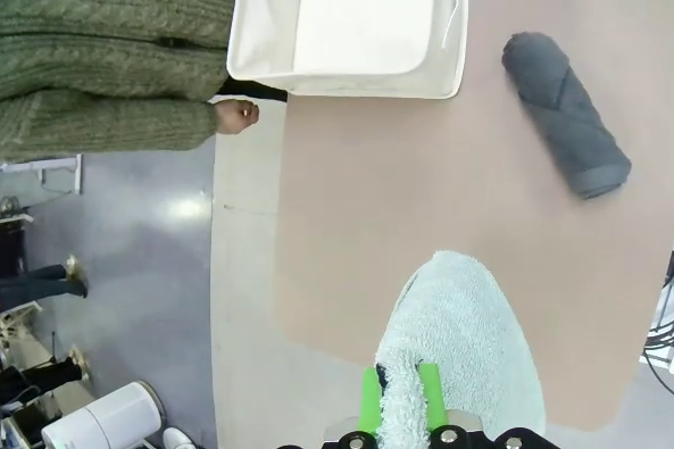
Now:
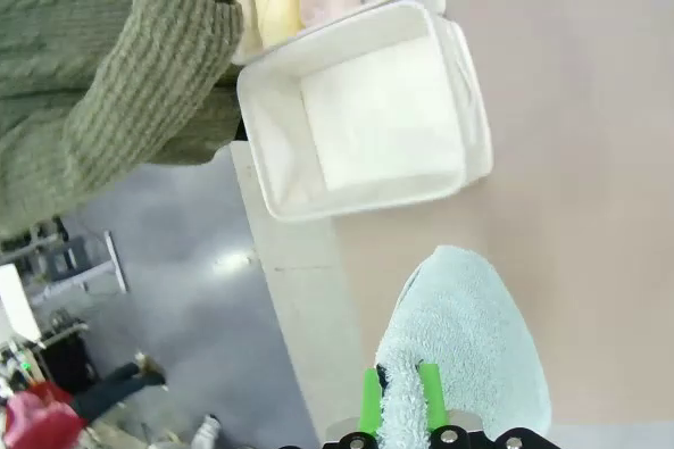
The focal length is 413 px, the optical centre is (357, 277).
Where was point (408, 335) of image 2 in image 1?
moved
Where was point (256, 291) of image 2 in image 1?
[199, 225]
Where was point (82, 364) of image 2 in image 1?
[15, 257]
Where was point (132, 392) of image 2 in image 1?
[51, 296]
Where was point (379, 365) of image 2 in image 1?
on the gripper
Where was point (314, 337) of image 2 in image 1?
[240, 285]
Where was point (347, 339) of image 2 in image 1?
[271, 296]
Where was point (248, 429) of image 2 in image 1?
[149, 365]
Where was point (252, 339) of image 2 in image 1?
[181, 272]
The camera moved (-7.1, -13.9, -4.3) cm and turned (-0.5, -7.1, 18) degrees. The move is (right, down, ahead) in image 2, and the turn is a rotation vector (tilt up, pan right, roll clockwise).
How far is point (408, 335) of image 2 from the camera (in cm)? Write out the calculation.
In image 1: it moved, so can't triangulate
Depth by eye ≈ 16.6 cm
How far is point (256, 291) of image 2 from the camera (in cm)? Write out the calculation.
In image 1: (199, 225)
Lens distortion: too large to triangulate
Depth by eye ≈ 213.6 cm
